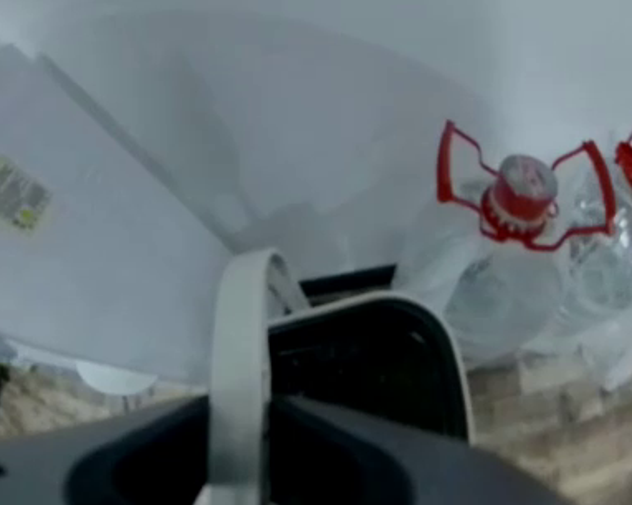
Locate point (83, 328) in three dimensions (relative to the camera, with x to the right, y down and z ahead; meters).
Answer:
(-0.226, 0.074, 0.170)

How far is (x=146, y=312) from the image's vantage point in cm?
25.9

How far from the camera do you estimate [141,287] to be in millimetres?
258

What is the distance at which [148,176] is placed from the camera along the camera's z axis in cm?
29.7

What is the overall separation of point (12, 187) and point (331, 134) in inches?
14.00

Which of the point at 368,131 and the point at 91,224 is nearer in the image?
the point at 91,224

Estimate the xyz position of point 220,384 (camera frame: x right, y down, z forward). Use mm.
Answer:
(-35, 53, 85)

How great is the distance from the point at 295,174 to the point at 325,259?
254 mm

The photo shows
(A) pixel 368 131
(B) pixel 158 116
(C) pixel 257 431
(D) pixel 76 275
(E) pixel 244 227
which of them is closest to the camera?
(C) pixel 257 431

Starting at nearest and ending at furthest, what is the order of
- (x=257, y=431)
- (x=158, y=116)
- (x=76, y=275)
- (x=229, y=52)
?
(x=257, y=431) → (x=76, y=275) → (x=229, y=52) → (x=158, y=116)

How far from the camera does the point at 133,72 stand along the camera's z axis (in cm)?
19.9

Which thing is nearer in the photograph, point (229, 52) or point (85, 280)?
point (85, 280)

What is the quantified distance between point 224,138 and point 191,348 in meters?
0.308

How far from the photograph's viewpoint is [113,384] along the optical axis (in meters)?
0.266

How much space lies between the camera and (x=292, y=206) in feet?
1.388

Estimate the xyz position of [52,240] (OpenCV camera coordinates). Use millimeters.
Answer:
(-242, -19, 151)

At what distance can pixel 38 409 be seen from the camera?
730 mm

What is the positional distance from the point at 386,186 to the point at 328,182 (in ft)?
0.302

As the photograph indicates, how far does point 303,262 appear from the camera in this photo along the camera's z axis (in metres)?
0.586

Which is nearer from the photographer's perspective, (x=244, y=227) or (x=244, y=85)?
(x=244, y=85)

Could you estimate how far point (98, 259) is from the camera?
0.666 ft

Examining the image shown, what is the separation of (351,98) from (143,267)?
32.9 centimetres

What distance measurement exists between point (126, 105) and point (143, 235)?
6.74 inches
